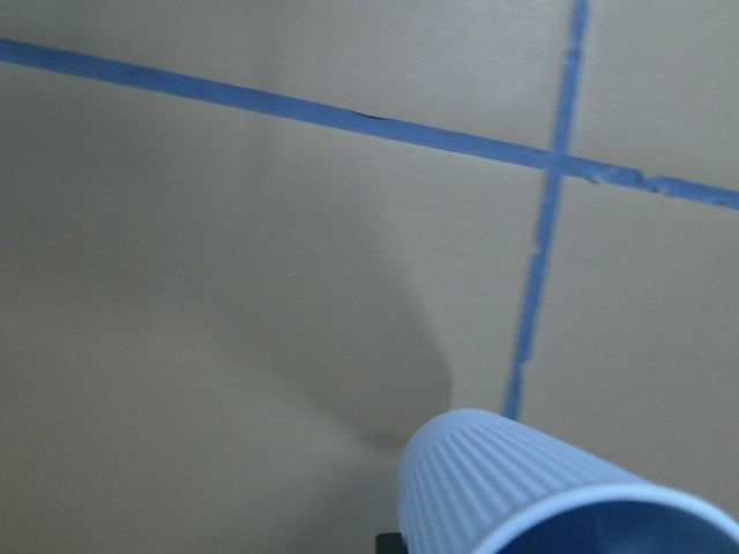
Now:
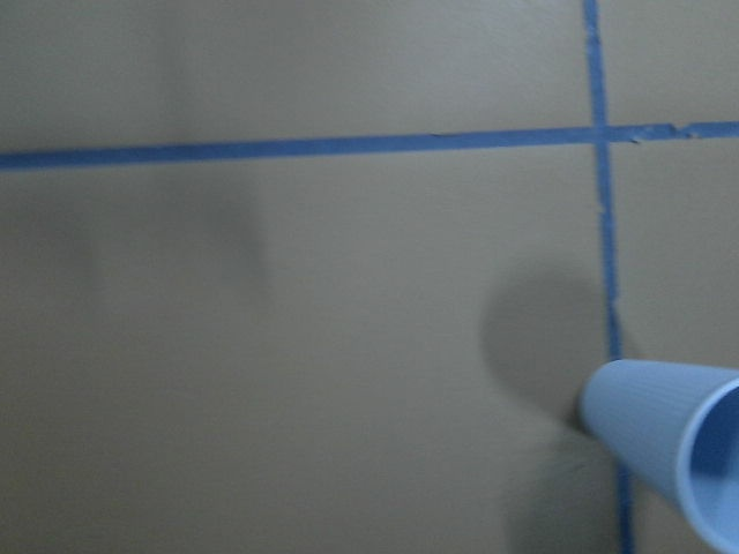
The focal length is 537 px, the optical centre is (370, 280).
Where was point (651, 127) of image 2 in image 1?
[616, 171]
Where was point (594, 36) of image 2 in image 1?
[575, 49]
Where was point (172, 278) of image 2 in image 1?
out of view
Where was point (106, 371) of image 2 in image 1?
out of view
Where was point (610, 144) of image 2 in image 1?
[564, 177]
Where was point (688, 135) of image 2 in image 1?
[655, 189]
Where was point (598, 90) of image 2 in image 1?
[565, 111]
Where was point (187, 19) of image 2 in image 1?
out of view
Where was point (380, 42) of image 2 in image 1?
out of view
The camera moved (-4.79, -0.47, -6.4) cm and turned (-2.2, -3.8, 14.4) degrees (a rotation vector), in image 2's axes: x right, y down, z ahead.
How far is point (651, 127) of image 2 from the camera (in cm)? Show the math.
Same point in image 1: (616, 171)
Lens distortion: small
Without the rotation = (616, 171) rotated by (2.2, 3.8, -14.4) degrees = (624, 81)
Parallax in y = 81 - 127 = -46 px
Pixels from centre = 81 - 280 = -199 px
Depth = (focal length * move down - pixels from centre * move ahead) / parallax = (537 * (-0.47) - (-199) * (-6.4)) / (-46) = (-252.39 - 1273.6) / (-46) = -1525.99 / (-46) = 33.2 cm
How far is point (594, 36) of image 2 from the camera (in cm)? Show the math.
Same point in image 1: (575, 49)
Lens distortion: small
Without the rotation = (575, 49) rotated by (2.2, 3.8, -14.4) degrees = (551, -32)
Parallax in y = -32 - 36 = -68 px
Pixels from centre = -32 - 280 = -312 px
Depth = (focal length * move down - pixels from centre * move ahead) / parallax = (537 * (-0.47) - (-312) * (-6.4)) / (-68) = (-252.39 - 1996.8) / (-68) = -2249.19 / (-68) = 33.1 cm
